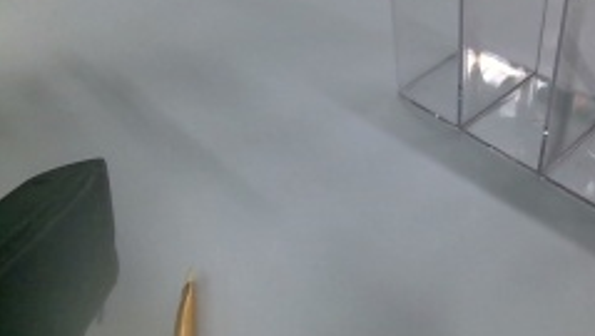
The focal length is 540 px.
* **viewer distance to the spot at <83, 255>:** 2.8 inches
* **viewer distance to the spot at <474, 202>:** 8.2 inches
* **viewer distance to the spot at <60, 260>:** 2.6 inches
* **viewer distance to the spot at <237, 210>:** 9.1 inches
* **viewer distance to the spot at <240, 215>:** 9.0 inches
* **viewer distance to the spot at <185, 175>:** 9.9 inches
